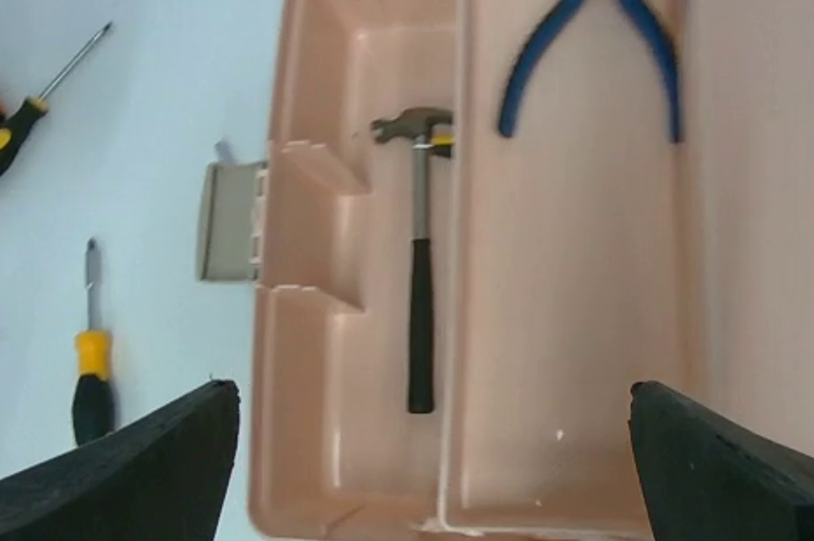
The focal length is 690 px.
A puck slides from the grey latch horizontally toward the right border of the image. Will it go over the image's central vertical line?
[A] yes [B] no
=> A
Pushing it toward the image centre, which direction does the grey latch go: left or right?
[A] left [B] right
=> B
